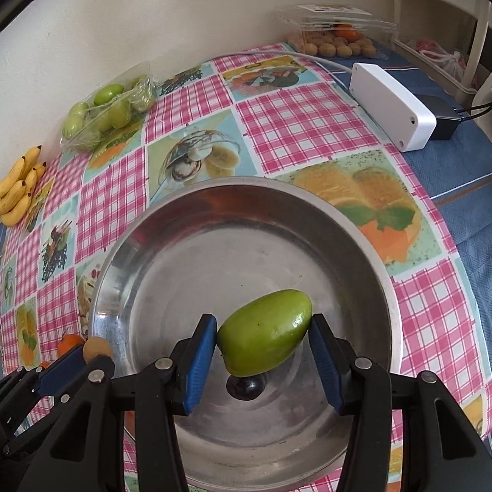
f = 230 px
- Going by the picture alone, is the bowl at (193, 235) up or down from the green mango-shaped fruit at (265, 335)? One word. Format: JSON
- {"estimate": "up"}
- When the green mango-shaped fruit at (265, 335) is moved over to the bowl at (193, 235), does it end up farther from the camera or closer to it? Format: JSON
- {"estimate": "farther"}
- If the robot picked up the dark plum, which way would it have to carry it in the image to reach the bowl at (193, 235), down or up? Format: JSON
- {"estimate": "up"}
